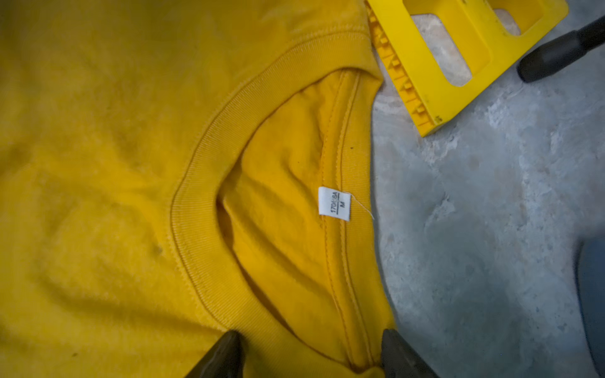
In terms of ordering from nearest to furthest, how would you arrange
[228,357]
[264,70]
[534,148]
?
[228,357]
[264,70]
[534,148]

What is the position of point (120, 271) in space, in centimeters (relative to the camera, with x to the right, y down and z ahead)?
(-7.4, 3.1, 8.4)

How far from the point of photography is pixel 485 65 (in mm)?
125

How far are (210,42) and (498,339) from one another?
217 millimetres

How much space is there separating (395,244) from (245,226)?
8.2 centimetres

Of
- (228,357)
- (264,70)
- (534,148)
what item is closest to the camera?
(228,357)

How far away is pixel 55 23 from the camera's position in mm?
97

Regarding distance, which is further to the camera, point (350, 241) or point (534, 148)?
point (534, 148)

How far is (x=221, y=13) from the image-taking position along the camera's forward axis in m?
0.112

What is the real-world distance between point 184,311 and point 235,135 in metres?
0.071

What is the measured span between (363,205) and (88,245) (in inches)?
4.61

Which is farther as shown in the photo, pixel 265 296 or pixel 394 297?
pixel 394 297

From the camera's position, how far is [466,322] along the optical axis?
4.58 inches

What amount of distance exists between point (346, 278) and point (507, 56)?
15.2 centimetres

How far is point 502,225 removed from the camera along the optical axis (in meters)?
0.126

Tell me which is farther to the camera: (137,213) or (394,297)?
(394,297)

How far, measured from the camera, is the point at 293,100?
106 millimetres

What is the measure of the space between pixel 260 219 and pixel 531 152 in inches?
6.75

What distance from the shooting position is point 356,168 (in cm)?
10.4

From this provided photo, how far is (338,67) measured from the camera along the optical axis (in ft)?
0.354

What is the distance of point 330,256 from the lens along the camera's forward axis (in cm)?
9.1

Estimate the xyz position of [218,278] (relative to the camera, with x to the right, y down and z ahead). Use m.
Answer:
(-0.035, 0.034, 0.085)

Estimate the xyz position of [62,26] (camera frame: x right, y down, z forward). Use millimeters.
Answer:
(-112, -69, 97)
